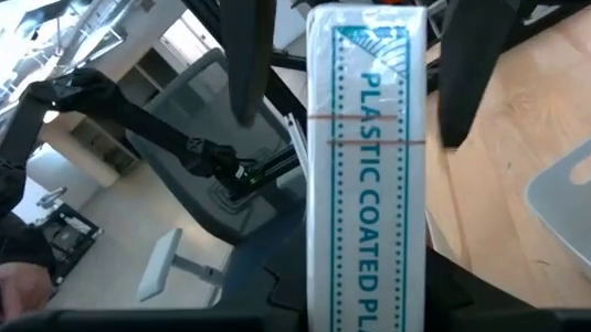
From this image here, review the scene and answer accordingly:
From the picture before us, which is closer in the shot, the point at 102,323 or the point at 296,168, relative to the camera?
the point at 102,323

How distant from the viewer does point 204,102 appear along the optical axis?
3.792 ft

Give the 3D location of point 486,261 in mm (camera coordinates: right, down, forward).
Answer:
(175, 88, 315)

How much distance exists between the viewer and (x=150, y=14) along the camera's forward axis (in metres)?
4.579

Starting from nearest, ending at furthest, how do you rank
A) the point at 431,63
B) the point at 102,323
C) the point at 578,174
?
1. the point at 102,323
2. the point at 578,174
3. the point at 431,63

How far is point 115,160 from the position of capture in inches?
190.31

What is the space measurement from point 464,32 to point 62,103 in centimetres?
77.1

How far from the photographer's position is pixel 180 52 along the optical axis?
4.743 metres

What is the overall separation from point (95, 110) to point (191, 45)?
4.384 meters

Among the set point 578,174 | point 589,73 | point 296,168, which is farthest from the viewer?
point 296,168

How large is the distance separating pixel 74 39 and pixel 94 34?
0.771 feet

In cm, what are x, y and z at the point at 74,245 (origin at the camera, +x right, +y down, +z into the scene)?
(-281.9, 101.9, 461.7)

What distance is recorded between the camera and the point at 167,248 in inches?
44.67

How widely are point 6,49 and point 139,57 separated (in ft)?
4.377

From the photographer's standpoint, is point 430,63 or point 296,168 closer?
point 430,63

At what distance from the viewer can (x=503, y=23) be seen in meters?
0.087

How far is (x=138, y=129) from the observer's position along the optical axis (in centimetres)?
79.6

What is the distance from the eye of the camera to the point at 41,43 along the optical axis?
4.060 meters

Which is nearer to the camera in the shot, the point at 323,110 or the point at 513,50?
the point at 323,110

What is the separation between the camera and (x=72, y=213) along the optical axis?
466.1 centimetres

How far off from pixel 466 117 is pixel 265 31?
0.193 ft

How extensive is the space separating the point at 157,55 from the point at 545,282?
510.1 centimetres

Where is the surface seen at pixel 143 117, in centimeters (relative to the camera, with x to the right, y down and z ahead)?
(-33.1, -10.6, 79.2)
